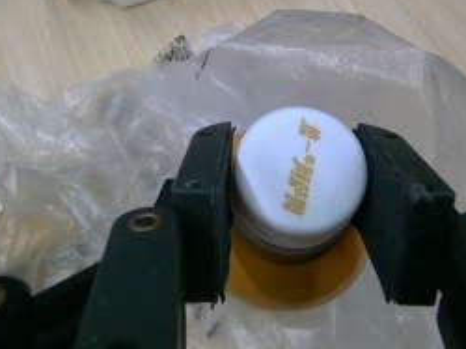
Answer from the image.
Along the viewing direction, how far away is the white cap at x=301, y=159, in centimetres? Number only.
8.6
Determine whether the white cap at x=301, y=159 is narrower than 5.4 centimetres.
Yes.
